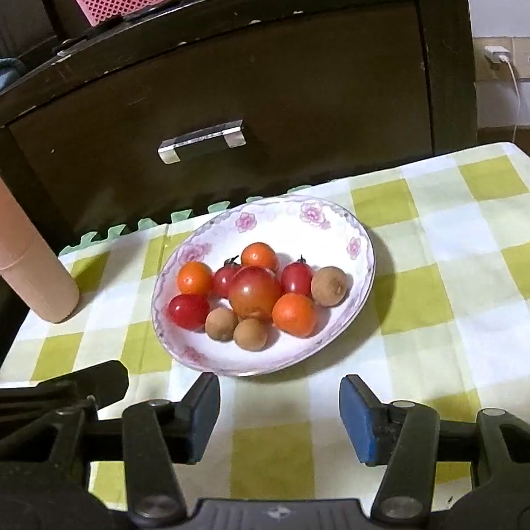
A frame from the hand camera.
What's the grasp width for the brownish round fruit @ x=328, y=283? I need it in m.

0.026 metres

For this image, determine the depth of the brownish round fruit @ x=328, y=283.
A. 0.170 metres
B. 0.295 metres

B

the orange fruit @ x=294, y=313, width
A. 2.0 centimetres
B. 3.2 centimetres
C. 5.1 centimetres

B

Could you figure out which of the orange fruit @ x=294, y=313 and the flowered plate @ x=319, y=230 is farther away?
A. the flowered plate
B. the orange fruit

A

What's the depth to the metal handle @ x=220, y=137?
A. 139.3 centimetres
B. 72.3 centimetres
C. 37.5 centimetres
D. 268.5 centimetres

C

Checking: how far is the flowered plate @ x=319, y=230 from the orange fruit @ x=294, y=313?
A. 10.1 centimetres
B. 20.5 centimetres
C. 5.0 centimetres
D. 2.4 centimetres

A

